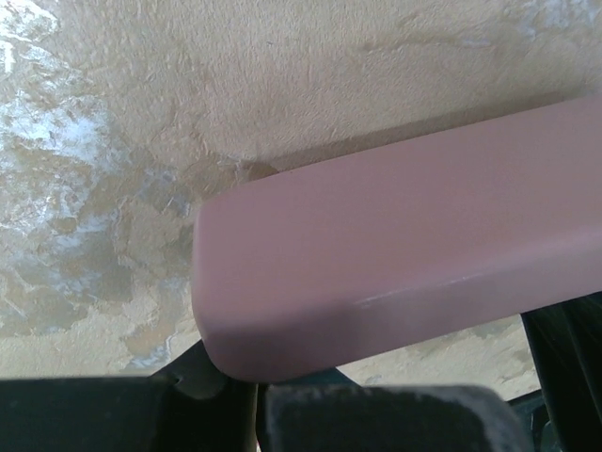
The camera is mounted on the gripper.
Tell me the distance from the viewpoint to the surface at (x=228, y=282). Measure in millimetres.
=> 85
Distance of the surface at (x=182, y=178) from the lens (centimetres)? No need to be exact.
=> 14
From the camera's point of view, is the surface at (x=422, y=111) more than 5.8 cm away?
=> yes
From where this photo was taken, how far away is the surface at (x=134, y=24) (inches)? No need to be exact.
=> 4
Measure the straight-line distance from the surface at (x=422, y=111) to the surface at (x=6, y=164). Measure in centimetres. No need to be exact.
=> 14
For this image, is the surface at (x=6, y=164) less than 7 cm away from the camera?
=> no
